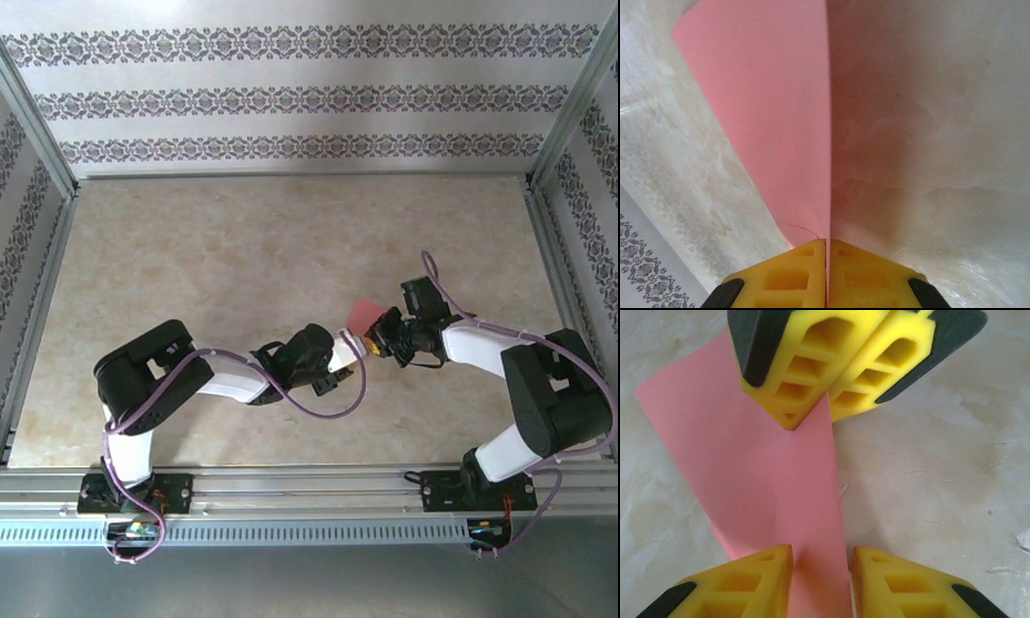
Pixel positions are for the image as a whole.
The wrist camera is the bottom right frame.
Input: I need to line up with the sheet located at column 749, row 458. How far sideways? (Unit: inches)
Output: left: 1.4 inches
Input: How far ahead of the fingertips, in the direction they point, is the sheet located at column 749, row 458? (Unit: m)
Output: 0.042 metres
